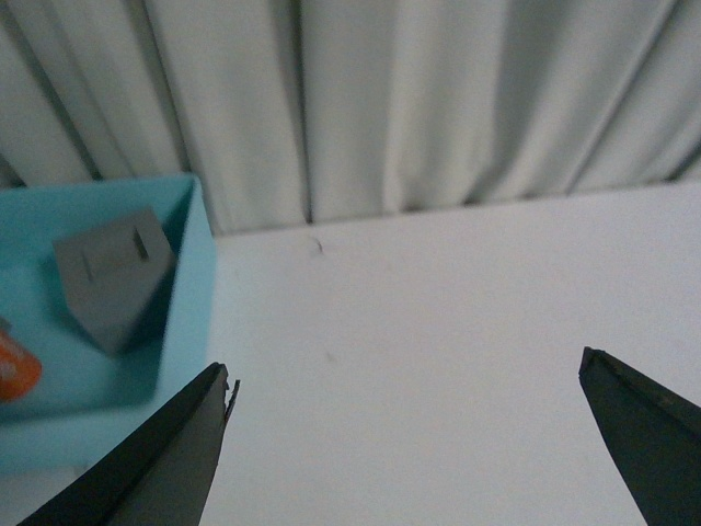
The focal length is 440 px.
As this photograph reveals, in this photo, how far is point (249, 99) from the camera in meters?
0.394

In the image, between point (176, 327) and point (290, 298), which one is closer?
point (176, 327)

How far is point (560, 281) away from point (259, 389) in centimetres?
32.2

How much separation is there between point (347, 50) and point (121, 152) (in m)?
0.234

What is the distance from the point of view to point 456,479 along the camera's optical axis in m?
0.336

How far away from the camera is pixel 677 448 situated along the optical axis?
73 millimetres

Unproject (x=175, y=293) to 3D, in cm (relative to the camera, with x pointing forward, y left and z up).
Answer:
(31.6, 12.7, -1.8)

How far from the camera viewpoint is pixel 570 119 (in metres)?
0.461

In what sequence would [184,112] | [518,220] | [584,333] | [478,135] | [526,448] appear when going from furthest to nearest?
1. [518,220]
2. [478,135]
3. [584,333]
4. [184,112]
5. [526,448]

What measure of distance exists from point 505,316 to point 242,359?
0.842 feet

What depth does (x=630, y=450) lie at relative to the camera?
0.278ft

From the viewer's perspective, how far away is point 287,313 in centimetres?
43.2

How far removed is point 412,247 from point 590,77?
24.1 centimetres

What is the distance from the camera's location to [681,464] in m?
0.072

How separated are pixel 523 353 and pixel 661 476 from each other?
34.6 cm

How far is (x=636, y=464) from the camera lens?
0.272 feet

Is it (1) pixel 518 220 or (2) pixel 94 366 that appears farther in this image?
(1) pixel 518 220

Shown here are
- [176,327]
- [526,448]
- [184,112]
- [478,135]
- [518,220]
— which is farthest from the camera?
[518,220]

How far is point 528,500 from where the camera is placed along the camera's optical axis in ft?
1.070

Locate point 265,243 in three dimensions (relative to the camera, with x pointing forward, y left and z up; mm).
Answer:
(490, 96, 27)

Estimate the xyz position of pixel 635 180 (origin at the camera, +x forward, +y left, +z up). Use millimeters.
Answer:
(553, -364, 113)

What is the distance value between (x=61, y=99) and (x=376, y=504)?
16.59 inches

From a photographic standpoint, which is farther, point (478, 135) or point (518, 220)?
point (518, 220)
